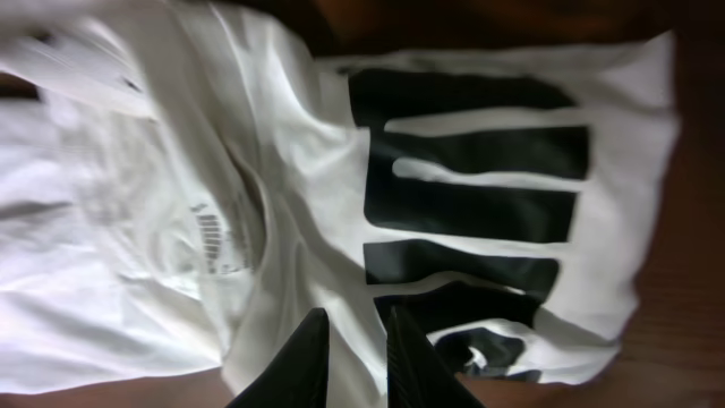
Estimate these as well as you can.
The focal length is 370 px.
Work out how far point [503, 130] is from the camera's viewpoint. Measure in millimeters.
The depth is 140 mm.
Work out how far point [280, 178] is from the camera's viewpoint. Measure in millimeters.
The depth is 158 mm.
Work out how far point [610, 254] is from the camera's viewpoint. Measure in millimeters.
The depth is 158 mm.
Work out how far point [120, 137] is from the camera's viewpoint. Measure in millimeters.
The depth is 156 mm.
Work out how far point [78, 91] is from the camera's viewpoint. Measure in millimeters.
The depth is 139 mm.
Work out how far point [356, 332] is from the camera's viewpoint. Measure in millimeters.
The depth is 160 mm.
